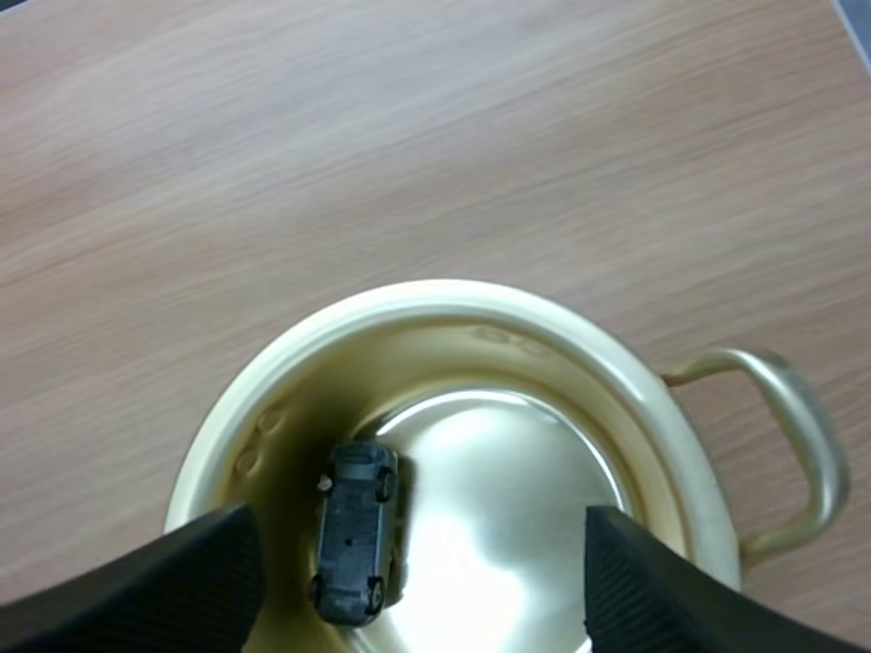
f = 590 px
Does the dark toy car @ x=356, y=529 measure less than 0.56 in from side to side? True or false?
false
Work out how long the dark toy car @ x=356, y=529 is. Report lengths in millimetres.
Somewhere around 66 mm.
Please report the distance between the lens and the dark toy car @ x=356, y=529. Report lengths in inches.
It's roughly 8.5 in from the lens.
